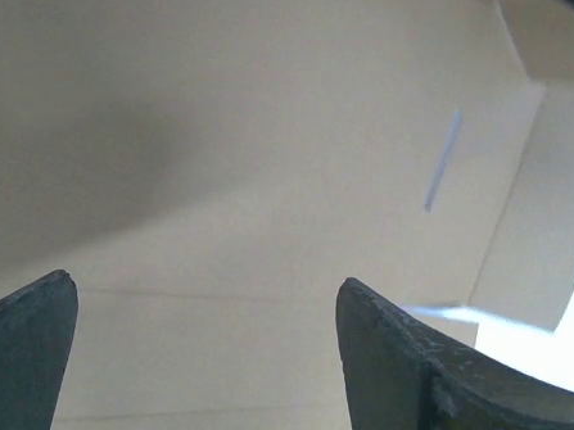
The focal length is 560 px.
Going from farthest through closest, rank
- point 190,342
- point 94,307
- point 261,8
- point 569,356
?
1. point 569,356
2. point 261,8
3. point 190,342
4. point 94,307

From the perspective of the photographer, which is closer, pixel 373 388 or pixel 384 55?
pixel 373 388

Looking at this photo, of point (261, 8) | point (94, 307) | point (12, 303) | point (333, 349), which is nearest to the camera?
point (12, 303)

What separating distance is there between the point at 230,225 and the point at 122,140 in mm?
69

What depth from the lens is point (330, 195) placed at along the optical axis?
32.1 centimetres

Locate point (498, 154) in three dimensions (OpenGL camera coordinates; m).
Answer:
(0.151, 0.043, -0.416)

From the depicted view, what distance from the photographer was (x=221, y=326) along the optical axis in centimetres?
27.7

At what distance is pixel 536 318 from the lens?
1.449ft

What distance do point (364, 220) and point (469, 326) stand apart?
12.2cm

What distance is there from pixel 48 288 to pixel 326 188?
0.700 feet

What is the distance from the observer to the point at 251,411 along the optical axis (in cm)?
28.7

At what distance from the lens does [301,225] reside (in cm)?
30.8

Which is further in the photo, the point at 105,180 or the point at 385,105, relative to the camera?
the point at 385,105

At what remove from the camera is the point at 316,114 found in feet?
1.03

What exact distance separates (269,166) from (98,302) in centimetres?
11.3

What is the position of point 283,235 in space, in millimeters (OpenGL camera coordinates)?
(-3, -11, -301)

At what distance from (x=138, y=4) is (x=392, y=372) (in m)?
0.22

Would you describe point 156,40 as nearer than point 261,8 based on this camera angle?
Yes

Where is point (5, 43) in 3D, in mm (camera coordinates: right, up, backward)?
(-116, 71, -218)

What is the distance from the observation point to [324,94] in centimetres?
31.8

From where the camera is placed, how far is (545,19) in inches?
15.23

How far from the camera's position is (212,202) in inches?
10.81

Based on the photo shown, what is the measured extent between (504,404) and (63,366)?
4.11 inches
